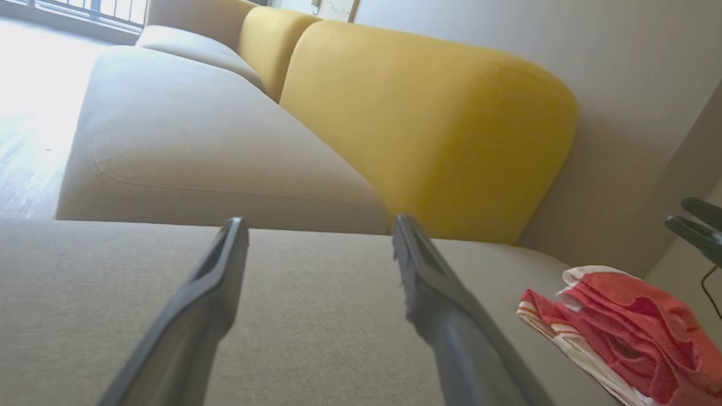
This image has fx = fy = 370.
The distance from the camera to the bunched red-and-white garment @ column 632, row 345 is 0.354 metres.
The spot at pixel column 114, row 205 is more remote from the camera than the spot at pixel column 368, row 361 by 0.176 metres.
In terms of distance to the camera, between the spot at pixel column 427, row 50 and the spot at pixel column 248, row 402 the larger belongs to the spot at pixel column 427, row 50.
Between the spot at pixel column 136, row 227 and the spot at pixel column 630, row 247, the nearer to the camera turns out to be the spot at pixel column 136, row 227.
